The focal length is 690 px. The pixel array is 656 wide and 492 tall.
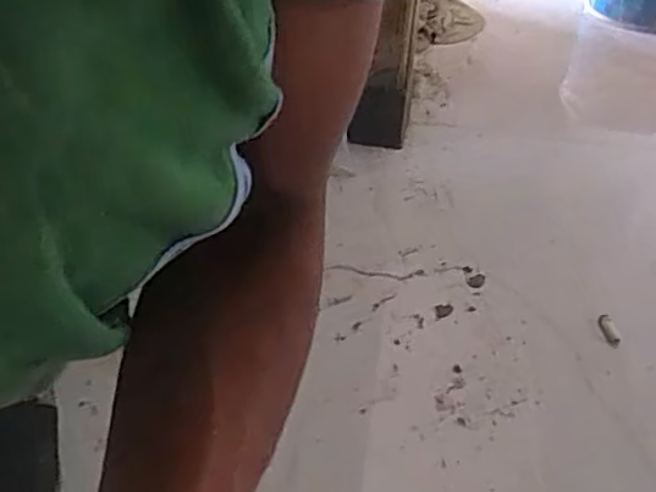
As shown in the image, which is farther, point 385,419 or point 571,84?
point 571,84

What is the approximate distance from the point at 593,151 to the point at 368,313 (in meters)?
0.994

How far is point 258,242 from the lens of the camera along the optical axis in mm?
321

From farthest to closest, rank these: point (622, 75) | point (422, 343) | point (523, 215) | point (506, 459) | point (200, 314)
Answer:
point (523, 215), point (622, 75), point (422, 343), point (506, 459), point (200, 314)

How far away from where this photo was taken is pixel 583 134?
1.386 meters

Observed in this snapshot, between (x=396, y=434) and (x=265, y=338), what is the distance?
221mm

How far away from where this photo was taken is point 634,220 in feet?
4.325

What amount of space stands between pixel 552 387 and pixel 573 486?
8.0 cm

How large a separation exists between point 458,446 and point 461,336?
0.104 metres

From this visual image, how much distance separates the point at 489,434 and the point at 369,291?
0.526ft

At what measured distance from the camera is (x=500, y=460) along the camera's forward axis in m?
0.475

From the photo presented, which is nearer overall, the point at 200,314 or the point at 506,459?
the point at 200,314

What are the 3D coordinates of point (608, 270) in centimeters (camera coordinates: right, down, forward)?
(58.0, 5.0, 138.3)

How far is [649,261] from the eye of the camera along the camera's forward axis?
1.269 m

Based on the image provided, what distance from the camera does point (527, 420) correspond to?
501 millimetres

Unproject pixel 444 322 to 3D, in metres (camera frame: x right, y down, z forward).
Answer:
(0.098, 0.064, 0.573)

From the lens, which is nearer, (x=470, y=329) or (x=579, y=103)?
(x=470, y=329)

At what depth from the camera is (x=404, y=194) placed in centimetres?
71.5

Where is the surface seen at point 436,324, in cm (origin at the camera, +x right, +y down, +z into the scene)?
(9.1, 6.4, 57.1)

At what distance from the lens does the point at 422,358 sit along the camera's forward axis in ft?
1.780

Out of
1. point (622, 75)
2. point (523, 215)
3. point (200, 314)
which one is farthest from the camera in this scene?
point (523, 215)

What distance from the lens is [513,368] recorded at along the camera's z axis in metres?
0.535

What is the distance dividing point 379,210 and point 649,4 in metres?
0.762
